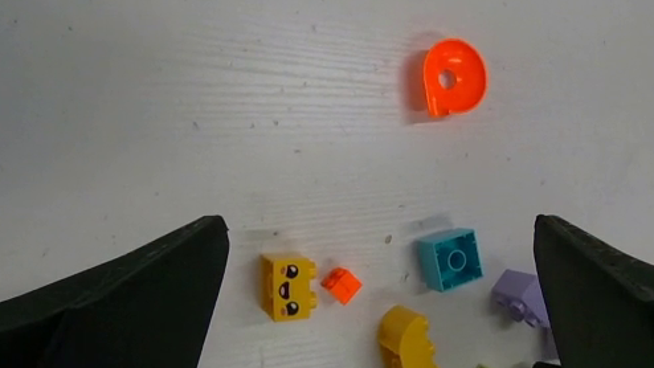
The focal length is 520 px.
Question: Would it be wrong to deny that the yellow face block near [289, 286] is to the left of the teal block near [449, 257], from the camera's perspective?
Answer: yes

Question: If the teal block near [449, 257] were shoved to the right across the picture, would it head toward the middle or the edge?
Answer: the edge

